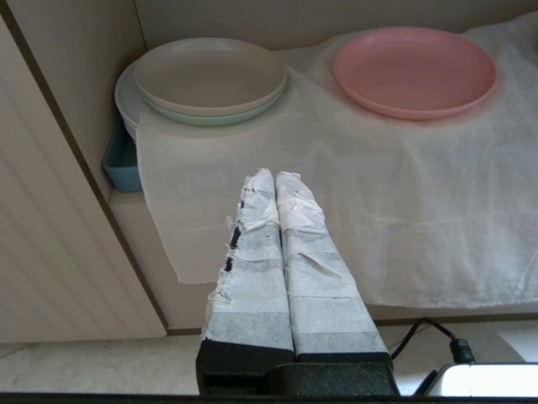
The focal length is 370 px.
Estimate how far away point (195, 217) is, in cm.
44.5
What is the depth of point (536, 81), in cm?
44.3
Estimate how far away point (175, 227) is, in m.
0.456
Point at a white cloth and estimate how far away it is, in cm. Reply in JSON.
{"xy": [458, 197], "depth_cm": 43.0}
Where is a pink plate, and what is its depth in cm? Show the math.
Position in the image: (416, 73)
Endpoints: (334, 73), (495, 73)
Size in pixels = 495 - 334 = 161 px
Real size ≈ 19.5 cm
Distance = focal length * real size / size in pixels = 370 * 19.5 / 161 = 44.8 cm
